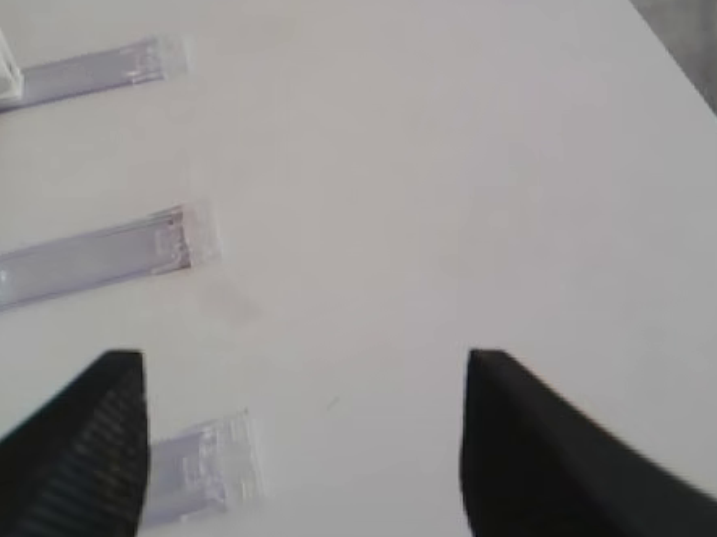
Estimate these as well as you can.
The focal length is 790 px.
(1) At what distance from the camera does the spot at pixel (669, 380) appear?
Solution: 352 mm from the camera.
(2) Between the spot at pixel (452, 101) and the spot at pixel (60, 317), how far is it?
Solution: ~245 mm
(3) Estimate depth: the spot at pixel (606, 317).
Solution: 371 mm.
